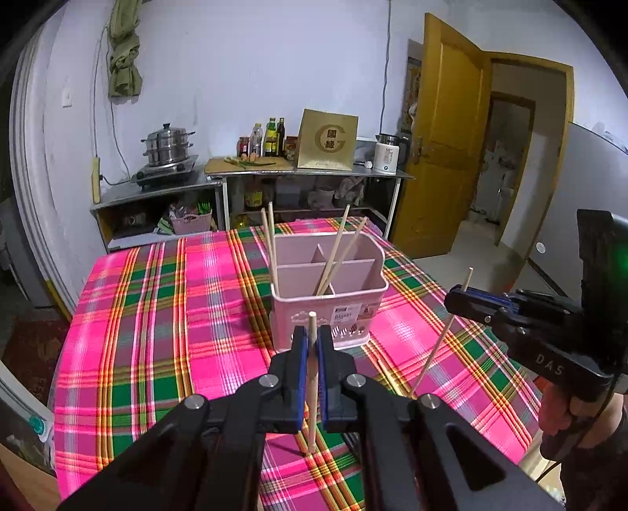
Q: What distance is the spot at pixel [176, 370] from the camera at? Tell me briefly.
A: The range from the camera to the spot at pixel [176, 370] is 27.9 centimetres.
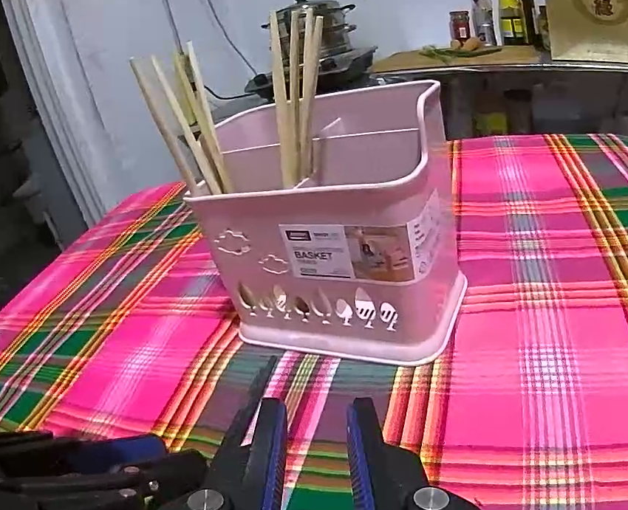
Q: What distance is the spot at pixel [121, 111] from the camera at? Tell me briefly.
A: The range from the camera to the spot at pixel [121, 111] is 119.9 centimetres.
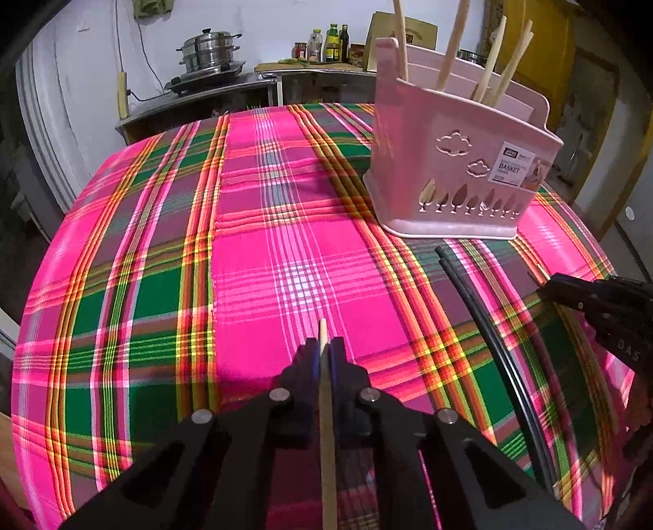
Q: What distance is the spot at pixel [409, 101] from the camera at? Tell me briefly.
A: The range from the camera to the spot at pixel [409, 101] is 10.8 centimetres.
